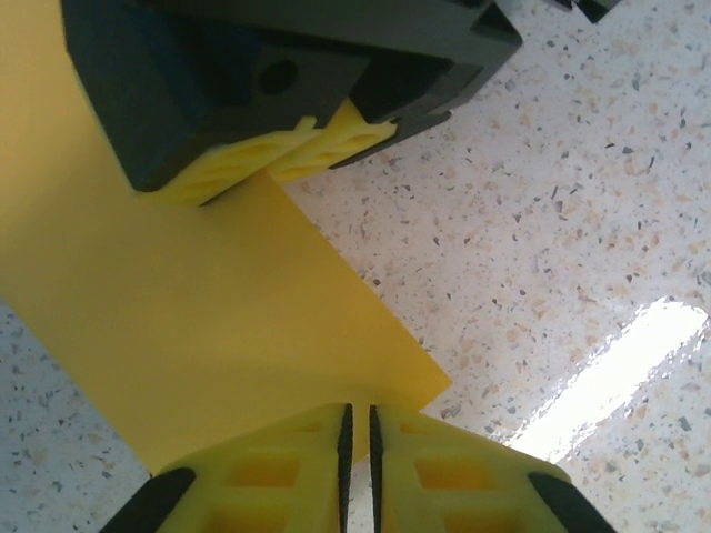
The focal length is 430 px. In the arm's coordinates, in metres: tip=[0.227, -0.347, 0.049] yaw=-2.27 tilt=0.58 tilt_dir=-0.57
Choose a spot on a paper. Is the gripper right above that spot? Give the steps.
Paper: pixel (200, 312)
Going straight down, the gripper lands at: (367, 406)
Error right in the picture: about -0.050 m
Error up in the picture: about 0.023 m
Picture right, in the arm's axes = (cos(yaw), sin(yaw)) = (cos(-2.27), sin(-2.27)) = (-0.644, -0.765)
Picture up, in the arm's axes = (-sin(yaw), cos(yaw)) = (0.765, -0.644)
Move = error right * picture right + error up * picture up = -0.050 * (-0.644, -0.765) + 0.023 * (0.765, -0.644) = (0.050, 0.023) m
Goal = tip + move = (0.227, -0.347) + (0.050, 0.023) = (0.277, -0.324) m
Length of the move = sqrt(0.050^2 + 0.023^2) = 0.055 m
Lined up (within 0.02 m)? 0.055 >= 0.02, so no
